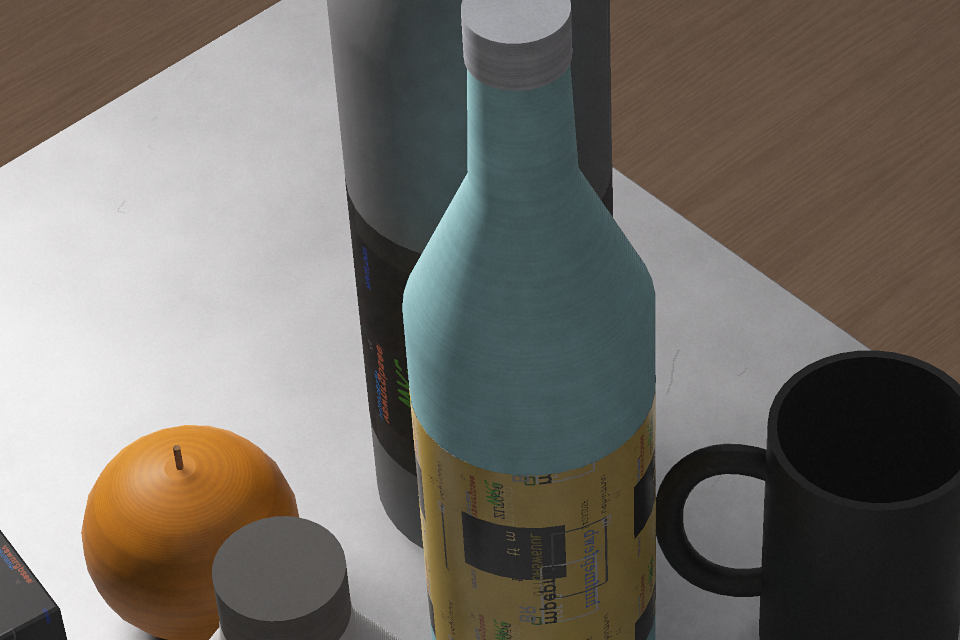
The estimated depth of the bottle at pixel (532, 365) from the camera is 85.8 cm.
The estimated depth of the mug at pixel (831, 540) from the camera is 94.3 cm.
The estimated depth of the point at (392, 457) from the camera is 104.0 cm.
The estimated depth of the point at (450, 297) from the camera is 86.1 cm.
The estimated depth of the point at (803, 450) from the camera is 99.5 cm.
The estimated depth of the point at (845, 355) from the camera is 97.3 cm.
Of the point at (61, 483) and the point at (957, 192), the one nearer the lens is the point at (61, 483).
